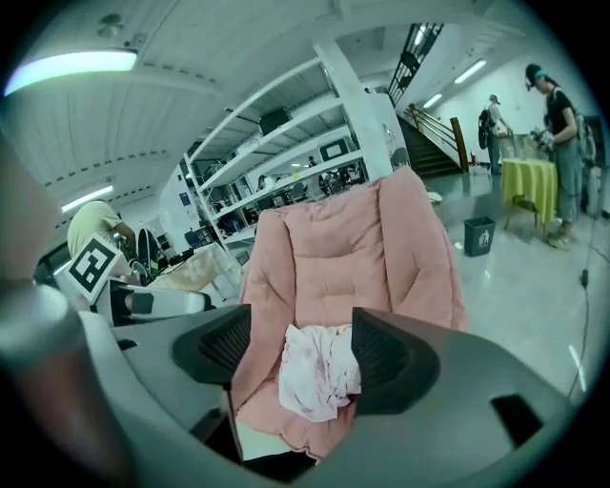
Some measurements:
What distance is point (349, 248) from the camera at? Somewhere near 47.1 cm.
the camera and point (416, 218) less than 10 cm apart? Return a boolean. false
Taking depth into account, what's the distance between point (416, 218) and point (224, 169)? About 163.8 cm.
Could you work out the distance between point (208, 122) and point (383, 227)? Roughly 286.4 cm in a straight line.
How far away from the viewer does point (238, 148) sit? Around 174.3 cm.
